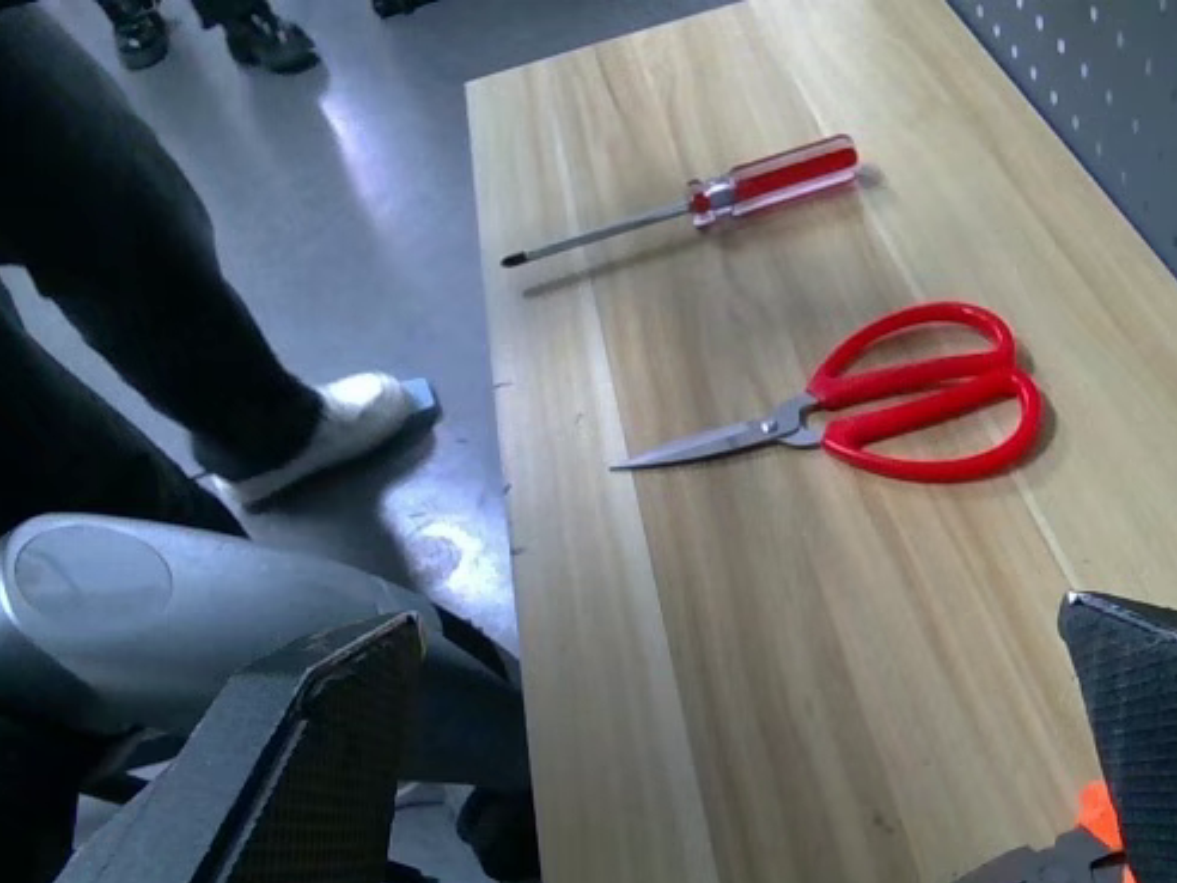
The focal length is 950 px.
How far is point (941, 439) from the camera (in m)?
0.36
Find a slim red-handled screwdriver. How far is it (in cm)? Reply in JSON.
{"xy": [797, 173], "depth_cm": 46.3}
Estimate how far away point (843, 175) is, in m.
0.47
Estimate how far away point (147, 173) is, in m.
0.90
